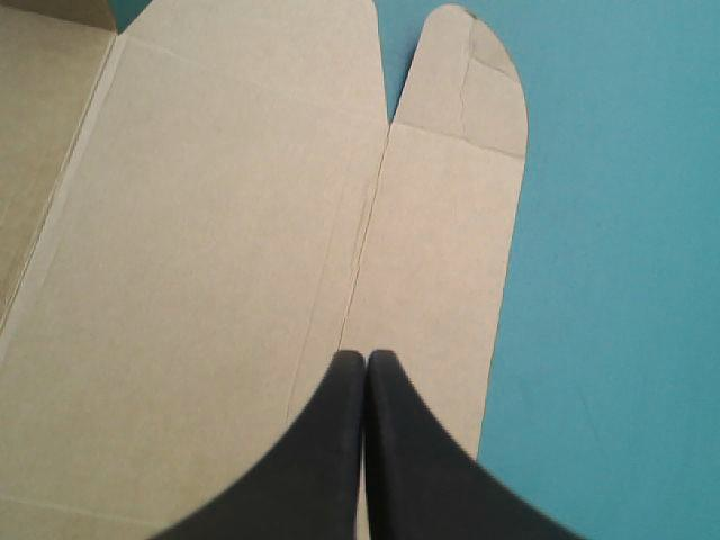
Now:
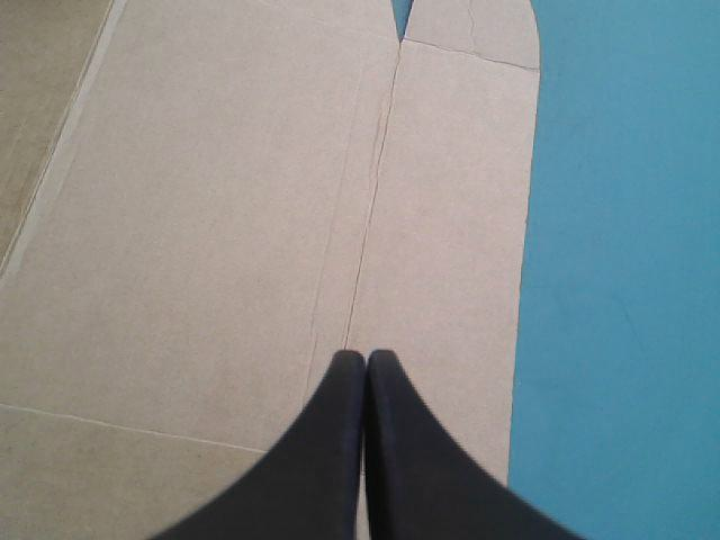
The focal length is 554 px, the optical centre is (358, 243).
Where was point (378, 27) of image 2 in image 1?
[368, 108]
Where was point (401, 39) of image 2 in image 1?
[390, 122]
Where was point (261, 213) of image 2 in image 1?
[243, 301]
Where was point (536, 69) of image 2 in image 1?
[521, 156]
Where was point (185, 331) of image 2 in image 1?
[165, 422]
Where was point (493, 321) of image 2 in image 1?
[461, 414]
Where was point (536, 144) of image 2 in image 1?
[514, 234]
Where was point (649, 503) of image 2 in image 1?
out of view
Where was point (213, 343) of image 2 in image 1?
[191, 434]
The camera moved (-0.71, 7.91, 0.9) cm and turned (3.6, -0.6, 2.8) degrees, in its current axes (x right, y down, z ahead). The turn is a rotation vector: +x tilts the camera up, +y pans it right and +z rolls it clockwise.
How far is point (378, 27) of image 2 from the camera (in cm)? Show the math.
In image 1: (368, 108)
Lens distortion: small
With the camera's turn undone = (368, 108) rotated by (-3.6, 0.6, -2.8) degrees = (368, 144)
Parallax in y = 144 − 27 = 117 px
Pixels from centre = 144 − 243 = -99 px
Depth = (focal length × move down − pixels from centre × move ahead) / parallax = (554 × 7.91 − (-99) × 0.9) / 117 = (4382.14 − (-89.1)) / 117 = 4471.24 / 117 = 38.2 cm
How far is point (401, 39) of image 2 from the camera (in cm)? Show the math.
In image 1: (390, 122)
Lens distortion: small
With the camera's turn undone = (390, 122) rotated by (-3.6, 0.6, -2.8) degrees = (390, 156)
Parallax in y = 156 − 39 = 117 px
Pixels from centre = 156 − 243 = -87 px
Depth = (focal length × move down − pixels from centre × move ahead) / parallax = (554 × 7.91 − (-87) × 0.9) / 117 = (4382.14 − (-78.3)) / 117 = 4460.44 / 117 = 38.1 cm
